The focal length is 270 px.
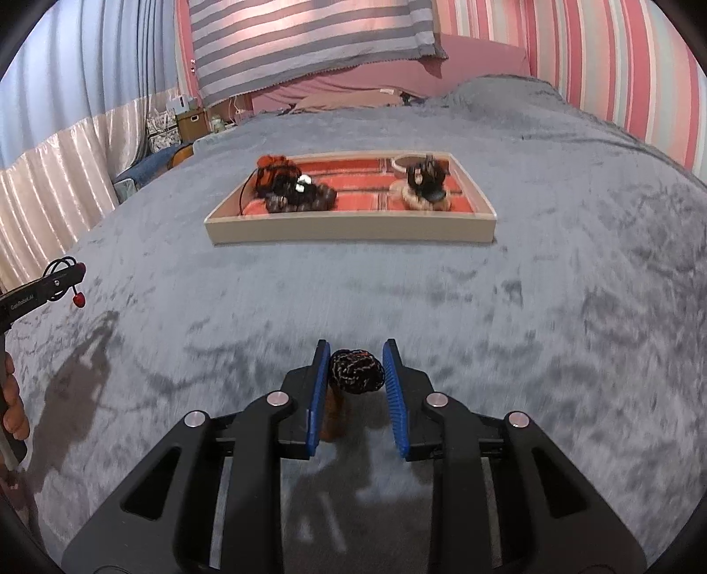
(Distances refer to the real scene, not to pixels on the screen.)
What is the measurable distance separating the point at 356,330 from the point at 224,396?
0.342 feet

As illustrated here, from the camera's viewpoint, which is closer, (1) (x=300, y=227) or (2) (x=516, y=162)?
(1) (x=300, y=227)

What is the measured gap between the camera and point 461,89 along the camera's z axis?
3.898 feet

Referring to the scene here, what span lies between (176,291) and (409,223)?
24.9 centimetres

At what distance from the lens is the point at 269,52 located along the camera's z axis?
4.241 feet

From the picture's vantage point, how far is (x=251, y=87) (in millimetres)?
1457

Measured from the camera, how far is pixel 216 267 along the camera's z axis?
0.877 ft

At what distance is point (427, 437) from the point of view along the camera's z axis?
63 mm

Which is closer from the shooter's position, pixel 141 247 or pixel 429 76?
pixel 141 247

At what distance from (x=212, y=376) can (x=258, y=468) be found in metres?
0.143

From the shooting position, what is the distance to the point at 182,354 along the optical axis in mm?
182

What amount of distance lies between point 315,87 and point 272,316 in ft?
6.039

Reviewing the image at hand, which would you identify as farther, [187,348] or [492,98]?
[492,98]

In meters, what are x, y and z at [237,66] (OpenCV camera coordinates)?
(-0.812, -1.506, 1.349)

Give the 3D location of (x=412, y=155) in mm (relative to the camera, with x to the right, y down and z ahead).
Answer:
(98, -209, 416)

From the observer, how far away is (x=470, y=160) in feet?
1.606

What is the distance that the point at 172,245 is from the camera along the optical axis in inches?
12.65

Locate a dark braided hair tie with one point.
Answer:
(356, 372)
